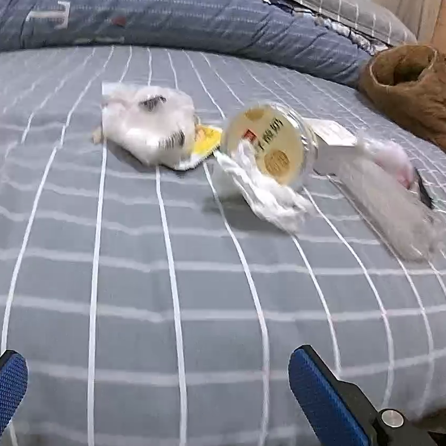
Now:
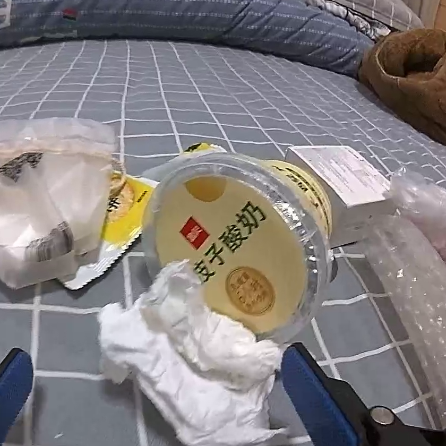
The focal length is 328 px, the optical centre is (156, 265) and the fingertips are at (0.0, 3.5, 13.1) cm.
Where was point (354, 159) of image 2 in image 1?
[336, 126]
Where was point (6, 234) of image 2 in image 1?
[143, 135]
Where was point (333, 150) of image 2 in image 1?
[322, 121]
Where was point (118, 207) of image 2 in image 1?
[197, 138]
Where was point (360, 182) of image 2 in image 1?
[338, 137]
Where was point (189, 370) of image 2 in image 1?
[253, 185]
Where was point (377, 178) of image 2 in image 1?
[349, 136]
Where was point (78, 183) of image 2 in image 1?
[183, 117]
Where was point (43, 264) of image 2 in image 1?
[167, 151]
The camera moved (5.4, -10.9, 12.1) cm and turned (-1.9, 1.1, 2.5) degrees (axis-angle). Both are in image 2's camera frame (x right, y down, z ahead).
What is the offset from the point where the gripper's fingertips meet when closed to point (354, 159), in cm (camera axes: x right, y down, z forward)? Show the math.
Match in image 1: (336, 126)
Lens distortion: too large to triangulate
Depth by eye ≈ 21.2 cm
Right of the camera ≈ 15.5 cm
Down from the camera ≈ -8.2 cm
Offset = (right, down, depth) - fingertips = (15.5, -8.2, 21.2) - (0.0, 3.5, 13.1) = (15.5, -11.7, 8.1) cm
Is that point where the fingertips would close? no
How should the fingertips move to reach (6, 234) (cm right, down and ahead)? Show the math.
Match in image 1: (143, 135)
Lens distortion: too large to triangulate
Depth by eye ≈ 15.0 cm
Right of the camera ≈ -7.5 cm
Down from the camera ≈ -1.5 cm
Offset = (right, down, depth) - fingertips = (-7.5, -1.5, 15.0) - (0.0, 3.5, 13.1) = (-7.5, -5.0, 1.9) cm
Is that point where the fingertips would close? no
